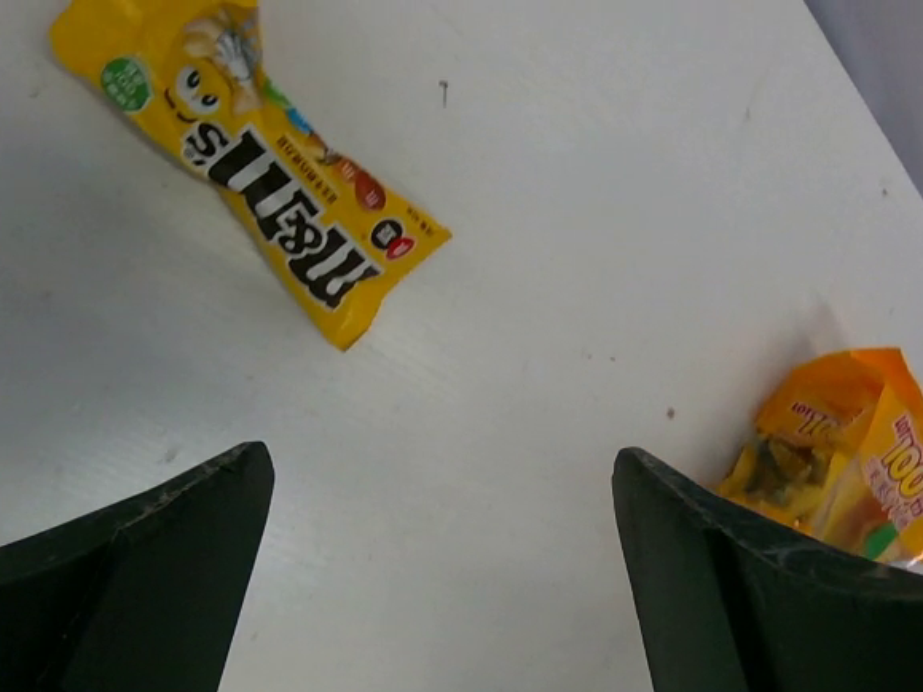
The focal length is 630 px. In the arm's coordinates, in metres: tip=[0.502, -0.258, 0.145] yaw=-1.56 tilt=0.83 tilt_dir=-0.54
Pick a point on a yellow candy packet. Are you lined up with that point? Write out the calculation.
Yellow candy packet: pixel (177, 62)
Where the gripper would land, going straight down: (302, 377)
Gap right in the picture ~ -0.041 m
Gap up in the picture ~ 0.104 m
Picture right, in the arm's axes = (cos(yaw), sin(yaw)) = (cos(-1.56), sin(-1.56)) = (0.011, -1.000)
Picture up, in the arm's axes = (-sin(yaw), cos(yaw)) = (1.000, 0.011)
Move = gap right * picture right + gap up * picture up = -0.041 * (0.011, -1.000) + 0.104 * (1.000, 0.011) = (0.104, 0.042) m
New position = tip + move = (0.502, -0.258) + (0.104, 0.042) = (0.606, -0.216) m
Distance to move = sqrt(0.104**2 + 0.042**2) = 0.112 m
Lined up (within 0.02 m)? 0.112 >= 0.02, so no
